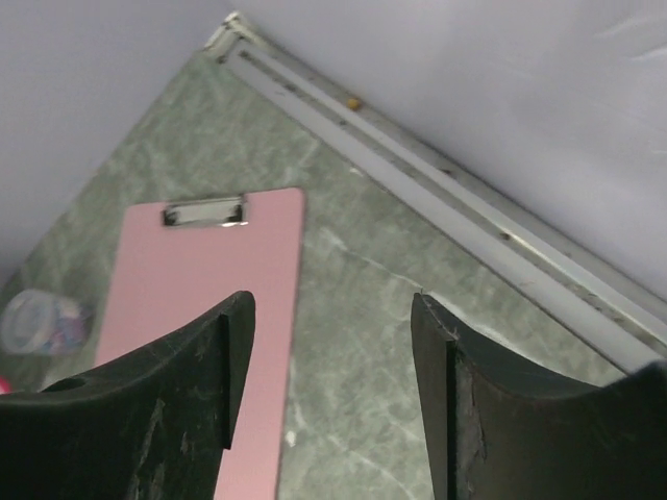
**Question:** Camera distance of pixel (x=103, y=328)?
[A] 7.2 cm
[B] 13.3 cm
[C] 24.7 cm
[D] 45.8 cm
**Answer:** D

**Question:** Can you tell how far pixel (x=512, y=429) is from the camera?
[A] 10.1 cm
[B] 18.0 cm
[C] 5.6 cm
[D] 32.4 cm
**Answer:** C

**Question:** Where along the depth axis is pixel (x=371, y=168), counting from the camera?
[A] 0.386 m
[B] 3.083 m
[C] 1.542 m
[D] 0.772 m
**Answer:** A

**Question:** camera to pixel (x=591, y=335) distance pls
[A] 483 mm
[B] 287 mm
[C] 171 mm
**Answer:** B

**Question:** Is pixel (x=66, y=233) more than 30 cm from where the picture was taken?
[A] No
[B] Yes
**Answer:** B

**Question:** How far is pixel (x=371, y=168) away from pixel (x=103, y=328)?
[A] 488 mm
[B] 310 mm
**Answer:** B

